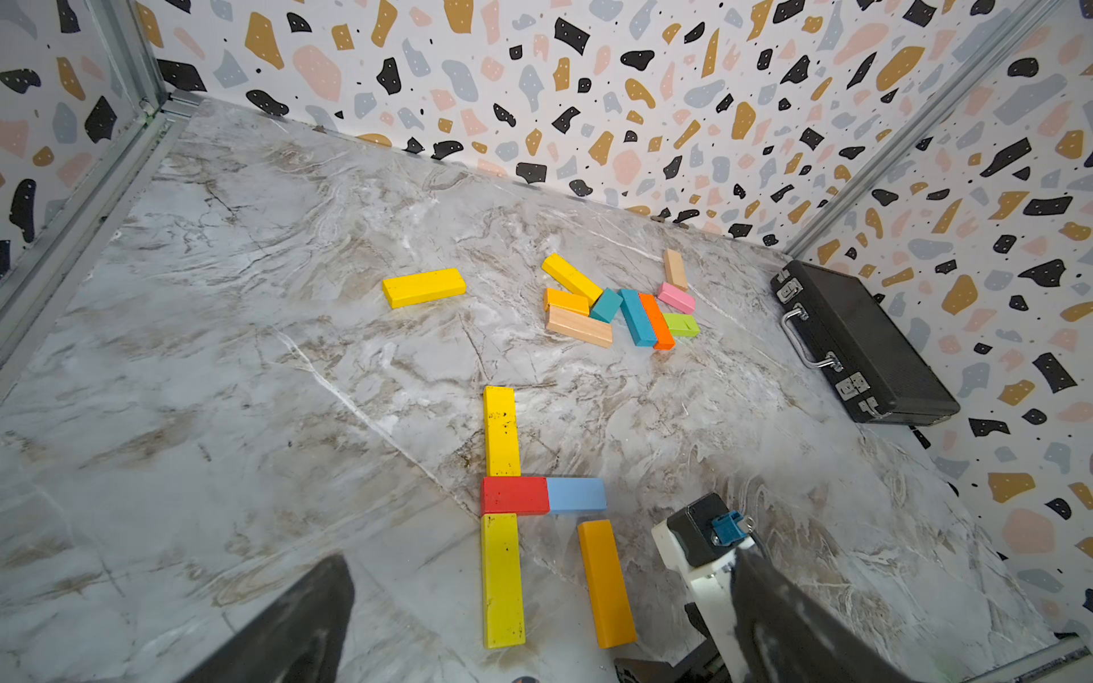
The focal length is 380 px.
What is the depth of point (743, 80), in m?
0.624
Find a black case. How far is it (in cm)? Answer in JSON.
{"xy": [857, 344], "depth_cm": 61.4}
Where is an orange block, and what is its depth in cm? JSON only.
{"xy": [606, 583], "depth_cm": 32.8}
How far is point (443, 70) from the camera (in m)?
0.548
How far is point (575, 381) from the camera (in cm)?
45.7
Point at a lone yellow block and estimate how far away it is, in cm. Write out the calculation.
Pixel: (423, 288)
Edges: (385, 295), (463, 279)
Span in the image = sqrt((463 - 385)**2 + (295 - 279)**2) = 80 px
Actual span ~ 9.1 cm
Distance from the camera = focal length * actual span / span in the image = 380 * 9.1 / 80 = 43.2 cm
